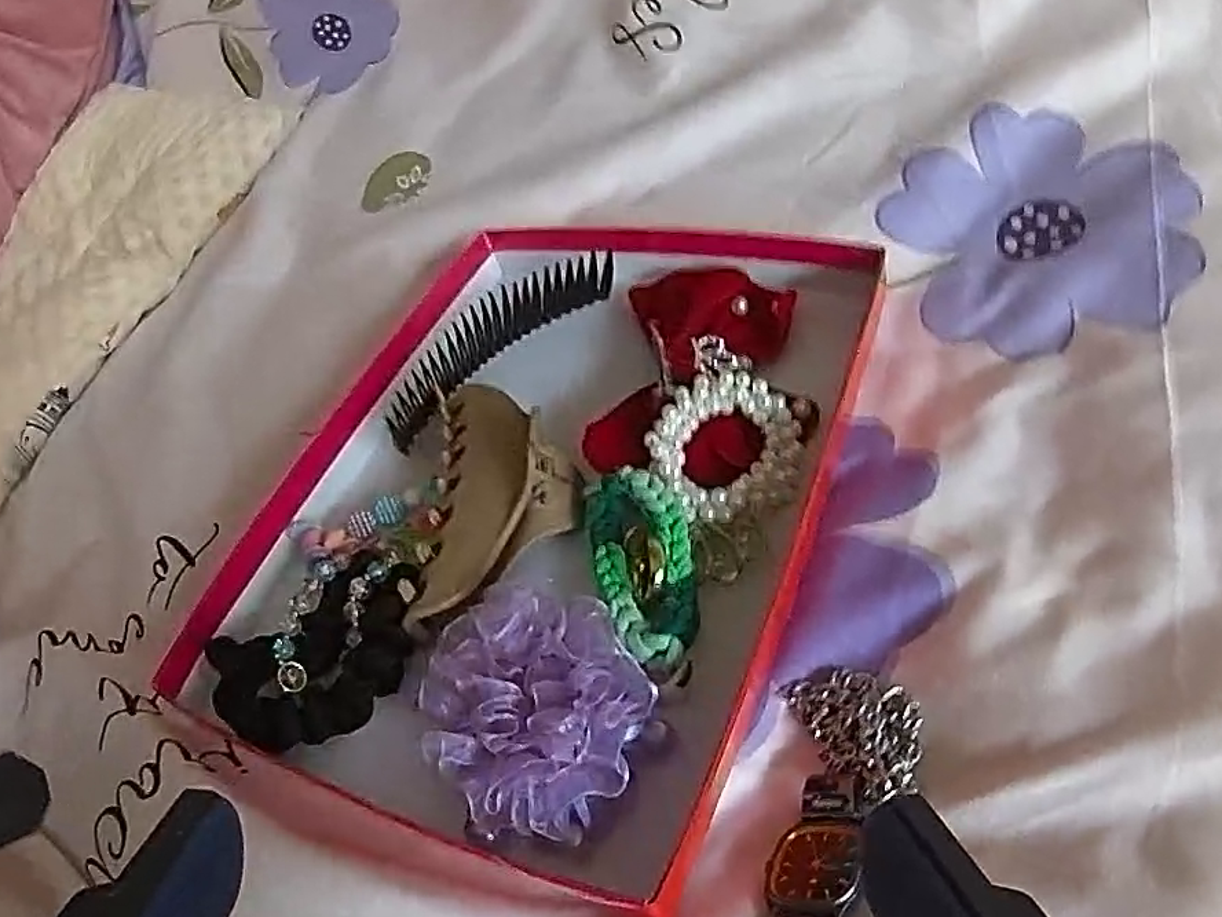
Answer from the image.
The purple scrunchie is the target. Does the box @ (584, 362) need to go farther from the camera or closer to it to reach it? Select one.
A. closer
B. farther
A.
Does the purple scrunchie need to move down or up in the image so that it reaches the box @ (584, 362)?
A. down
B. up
B.
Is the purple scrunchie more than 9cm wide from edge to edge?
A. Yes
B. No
B.
